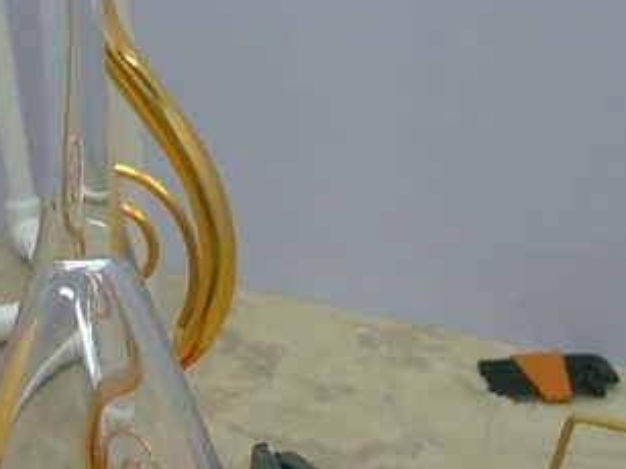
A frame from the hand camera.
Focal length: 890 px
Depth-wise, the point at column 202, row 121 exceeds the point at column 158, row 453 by 59 centimetres.
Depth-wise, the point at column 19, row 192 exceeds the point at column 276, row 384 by 19 centimetres.
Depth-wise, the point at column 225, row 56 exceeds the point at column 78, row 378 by 57 centimetres.
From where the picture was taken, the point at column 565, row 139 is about 60 centimetres away.
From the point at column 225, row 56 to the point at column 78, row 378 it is 59 centimetres.
